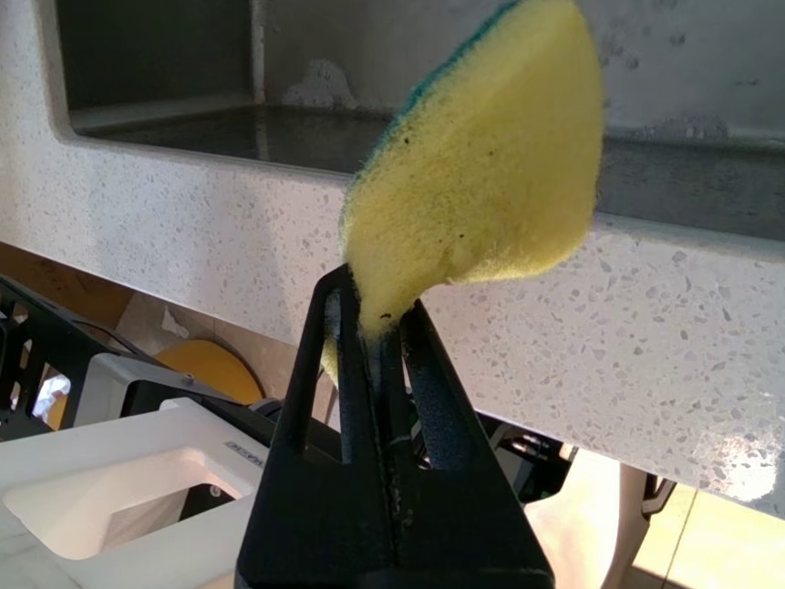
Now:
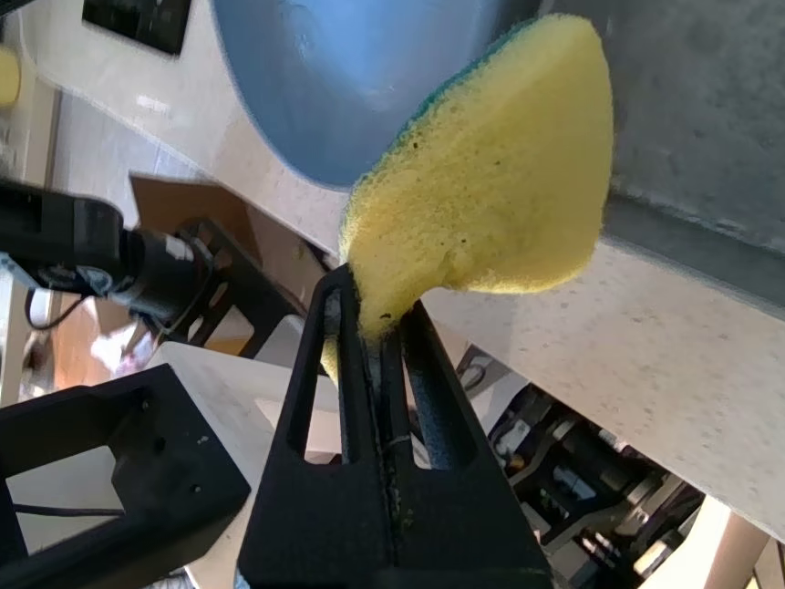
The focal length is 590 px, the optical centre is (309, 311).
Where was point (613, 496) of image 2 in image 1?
hidden
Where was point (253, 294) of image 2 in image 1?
[58, 344]
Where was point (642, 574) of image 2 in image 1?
[566, 462]
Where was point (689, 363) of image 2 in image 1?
[454, 293]
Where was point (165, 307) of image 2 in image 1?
out of view
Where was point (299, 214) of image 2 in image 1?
[59, 247]
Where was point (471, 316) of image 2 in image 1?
[248, 306]
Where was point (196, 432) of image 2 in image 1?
out of view
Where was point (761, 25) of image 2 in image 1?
out of view
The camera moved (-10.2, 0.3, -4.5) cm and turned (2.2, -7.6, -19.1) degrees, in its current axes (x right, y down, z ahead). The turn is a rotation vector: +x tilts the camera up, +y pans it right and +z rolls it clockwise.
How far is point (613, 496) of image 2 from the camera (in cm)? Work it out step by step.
Match in image 1: hidden, so can't triangulate
Estimated depth ≈ 97.0 cm
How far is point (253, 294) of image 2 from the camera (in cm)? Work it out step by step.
Match in image 1: (58, 344)
Lens distortion: small
With the camera's turn undone = (58, 344) rotated by (-2.2, 7.6, 19.1) degrees = (144, 297)
Shift in x = 144 − 253 = -109 px
Pixels from centre = 144 − 309 = -165 px
Depth = (focal length × move right − pixels from centre × move ahead) ÷ shift = (590 × (-10.2) − (-165) × (-4.5)) ÷ (-109) = (-6018 − 742.5) ÷ (-109) = -6760.5 ÷ (-109) = 62.0 cm
